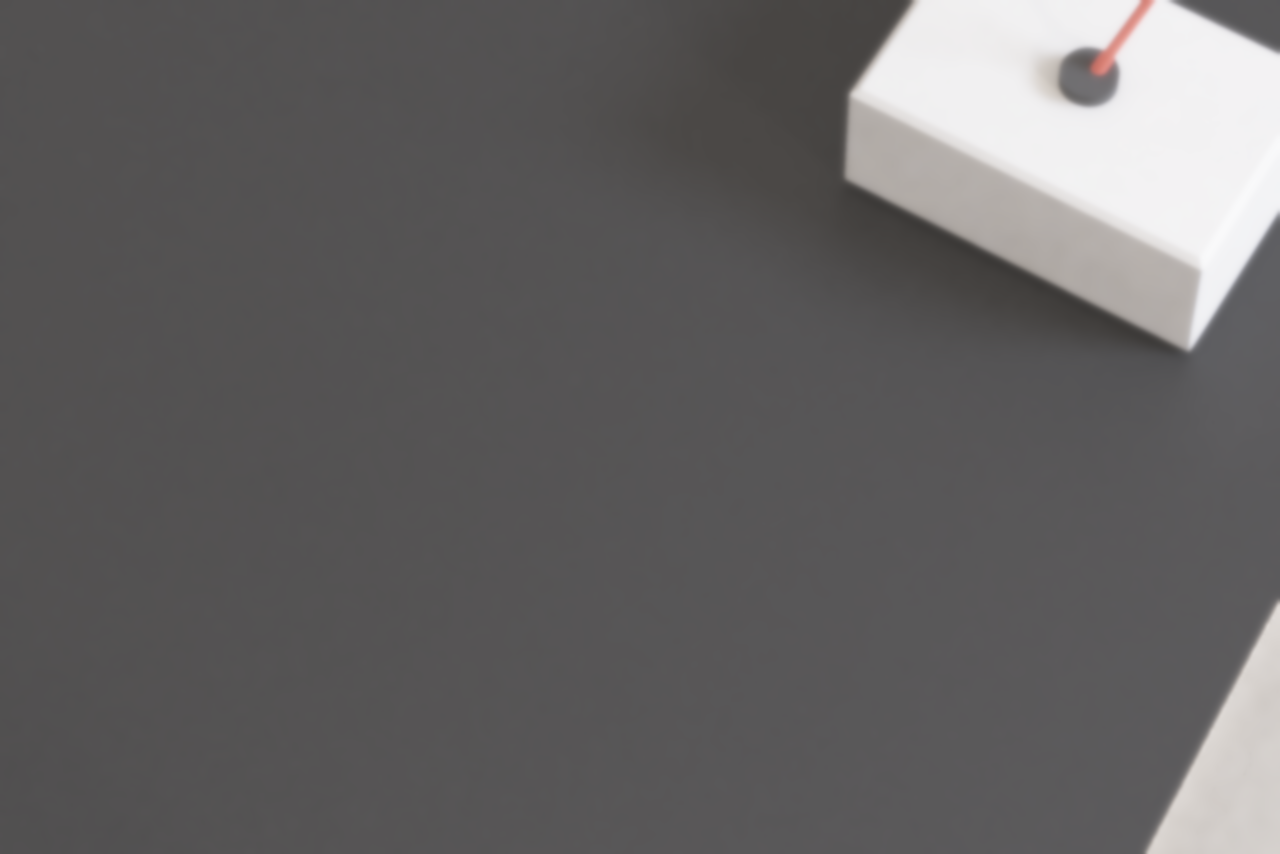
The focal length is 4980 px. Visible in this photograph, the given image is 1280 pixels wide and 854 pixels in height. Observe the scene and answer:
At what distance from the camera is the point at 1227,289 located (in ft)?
4.301

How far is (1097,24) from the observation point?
130.1cm

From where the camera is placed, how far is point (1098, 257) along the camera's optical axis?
129.0 centimetres

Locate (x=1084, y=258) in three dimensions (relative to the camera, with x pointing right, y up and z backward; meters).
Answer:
(0.116, 0.044, -1.294)

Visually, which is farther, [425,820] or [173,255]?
[173,255]

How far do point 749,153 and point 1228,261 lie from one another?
13.4cm

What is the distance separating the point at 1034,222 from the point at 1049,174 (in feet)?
0.063

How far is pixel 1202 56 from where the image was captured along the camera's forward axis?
1.296m

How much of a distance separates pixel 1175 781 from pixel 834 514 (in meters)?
0.113

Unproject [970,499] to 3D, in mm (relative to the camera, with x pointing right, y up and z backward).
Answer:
(85, -19, -1284)

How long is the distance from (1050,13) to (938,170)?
2.00 inches

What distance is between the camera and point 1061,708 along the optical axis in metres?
1.254

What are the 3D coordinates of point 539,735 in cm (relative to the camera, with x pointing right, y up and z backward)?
(-2.5, -7.8, -125.2)

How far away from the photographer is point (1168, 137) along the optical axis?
4.212 feet

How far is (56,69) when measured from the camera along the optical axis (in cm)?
135.0

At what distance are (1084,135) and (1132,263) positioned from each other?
0.035 meters

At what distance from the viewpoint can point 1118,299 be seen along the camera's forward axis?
1301mm

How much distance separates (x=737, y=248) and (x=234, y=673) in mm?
180

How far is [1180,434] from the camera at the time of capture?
1293 mm
